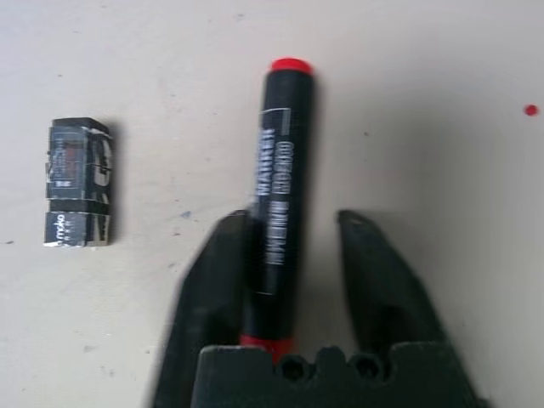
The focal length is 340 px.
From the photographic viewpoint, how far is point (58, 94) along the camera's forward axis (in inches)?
5.19

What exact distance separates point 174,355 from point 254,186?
67 millimetres

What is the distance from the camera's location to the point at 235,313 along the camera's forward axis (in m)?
0.082

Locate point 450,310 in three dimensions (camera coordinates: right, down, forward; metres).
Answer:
(0.062, 0.036, 0.113)

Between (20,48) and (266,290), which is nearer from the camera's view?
(266,290)

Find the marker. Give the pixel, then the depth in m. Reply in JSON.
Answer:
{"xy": [276, 195], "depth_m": 0.114}

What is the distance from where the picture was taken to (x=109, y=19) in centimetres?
13.3

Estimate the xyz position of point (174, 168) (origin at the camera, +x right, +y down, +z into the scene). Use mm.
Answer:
(-34, -13, 125)

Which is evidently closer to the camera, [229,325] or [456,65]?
[229,325]

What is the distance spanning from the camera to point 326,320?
118 millimetres

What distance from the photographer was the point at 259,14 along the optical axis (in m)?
0.128

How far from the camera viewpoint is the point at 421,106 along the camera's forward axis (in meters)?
0.120

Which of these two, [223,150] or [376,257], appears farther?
[223,150]

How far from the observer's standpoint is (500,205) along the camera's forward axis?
0.115 metres

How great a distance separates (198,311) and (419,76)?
110 mm

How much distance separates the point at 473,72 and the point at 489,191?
0.142 ft

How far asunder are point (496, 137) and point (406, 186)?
36mm

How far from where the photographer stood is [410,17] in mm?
123
